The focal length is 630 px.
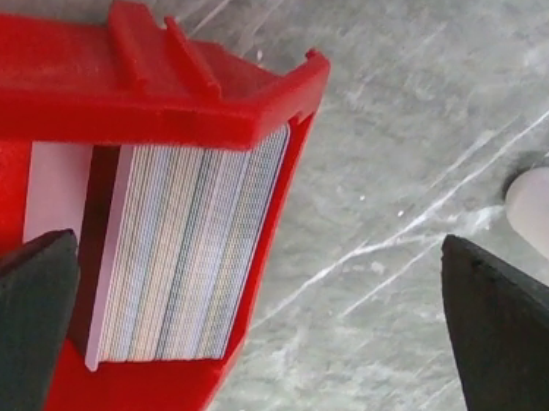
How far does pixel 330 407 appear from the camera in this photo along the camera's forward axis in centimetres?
33.4

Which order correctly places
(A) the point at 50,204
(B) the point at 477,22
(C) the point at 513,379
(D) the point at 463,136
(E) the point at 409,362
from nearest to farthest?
1. (C) the point at 513,379
2. (A) the point at 50,204
3. (B) the point at 477,22
4. (D) the point at 463,136
5. (E) the point at 409,362

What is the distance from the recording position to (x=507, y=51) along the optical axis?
0.244m

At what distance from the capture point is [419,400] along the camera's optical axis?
0.358 m

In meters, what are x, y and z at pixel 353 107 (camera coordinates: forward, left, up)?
(0.234, -0.030, 0.037)

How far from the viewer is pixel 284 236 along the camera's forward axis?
0.849 ft

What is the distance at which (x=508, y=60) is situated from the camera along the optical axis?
9.71 inches

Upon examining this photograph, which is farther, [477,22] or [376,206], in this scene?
[376,206]

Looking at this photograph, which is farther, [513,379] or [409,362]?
[409,362]

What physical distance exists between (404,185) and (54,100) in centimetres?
17.6

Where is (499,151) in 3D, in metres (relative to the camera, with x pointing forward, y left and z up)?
(0.272, -0.098, 0.024)

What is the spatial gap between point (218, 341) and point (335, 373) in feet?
0.439

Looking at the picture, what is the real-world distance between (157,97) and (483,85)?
164 mm

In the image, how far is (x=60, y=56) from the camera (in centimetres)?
15.4

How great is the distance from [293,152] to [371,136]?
79 mm

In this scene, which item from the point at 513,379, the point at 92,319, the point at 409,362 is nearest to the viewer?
the point at 513,379

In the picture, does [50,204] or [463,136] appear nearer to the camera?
[50,204]

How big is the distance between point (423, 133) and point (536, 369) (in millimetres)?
168

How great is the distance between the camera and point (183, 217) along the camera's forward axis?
171 millimetres

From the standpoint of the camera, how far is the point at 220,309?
194mm

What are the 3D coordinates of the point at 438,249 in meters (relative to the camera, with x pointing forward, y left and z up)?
(0.294, -0.076, -0.020)

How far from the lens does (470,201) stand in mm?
283

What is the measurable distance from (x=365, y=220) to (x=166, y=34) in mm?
131
